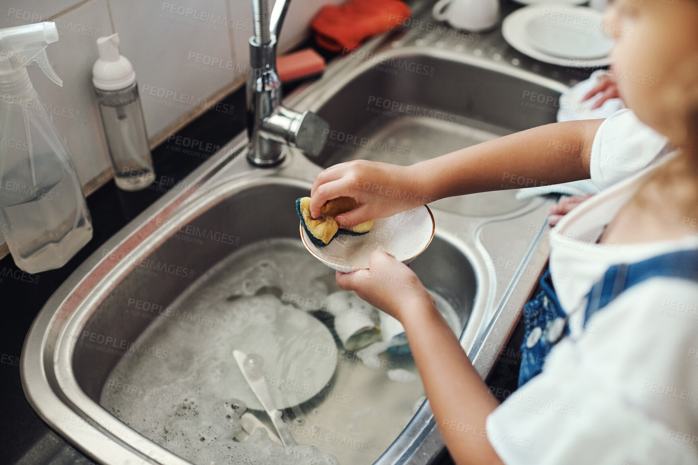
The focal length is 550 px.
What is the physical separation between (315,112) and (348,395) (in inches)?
21.5

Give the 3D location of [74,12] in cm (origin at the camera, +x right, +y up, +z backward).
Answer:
(-37, 30, -75)

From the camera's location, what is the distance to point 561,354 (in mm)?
457

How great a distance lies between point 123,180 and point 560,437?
74cm

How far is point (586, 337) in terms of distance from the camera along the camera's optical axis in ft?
1.41

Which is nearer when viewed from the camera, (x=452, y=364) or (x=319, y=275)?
(x=452, y=364)

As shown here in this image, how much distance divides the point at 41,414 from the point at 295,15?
2.94 feet

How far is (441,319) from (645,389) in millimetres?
225

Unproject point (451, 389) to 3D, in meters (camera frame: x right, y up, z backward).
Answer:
(0.10, -0.15, -0.54)

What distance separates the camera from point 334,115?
3.76ft

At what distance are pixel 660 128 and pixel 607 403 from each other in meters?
0.20

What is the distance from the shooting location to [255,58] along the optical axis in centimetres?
87

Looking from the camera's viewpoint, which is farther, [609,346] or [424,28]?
[424,28]

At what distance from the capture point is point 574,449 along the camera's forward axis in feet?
1.38

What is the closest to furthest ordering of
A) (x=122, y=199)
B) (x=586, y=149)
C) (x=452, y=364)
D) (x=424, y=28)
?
(x=452, y=364) → (x=586, y=149) → (x=122, y=199) → (x=424, y=28)

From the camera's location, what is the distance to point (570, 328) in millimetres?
495

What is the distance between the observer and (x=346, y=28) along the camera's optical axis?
3.95 feet

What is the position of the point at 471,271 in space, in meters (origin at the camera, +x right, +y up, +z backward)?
(0.19, -0.06, -0.85)

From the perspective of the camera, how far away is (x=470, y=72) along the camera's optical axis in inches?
48.3

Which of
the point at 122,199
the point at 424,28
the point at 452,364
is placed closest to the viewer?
the point at 452,364

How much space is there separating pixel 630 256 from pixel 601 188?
0.27m

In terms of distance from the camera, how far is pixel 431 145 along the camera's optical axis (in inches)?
49.3

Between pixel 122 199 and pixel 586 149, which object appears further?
pixel 122 199
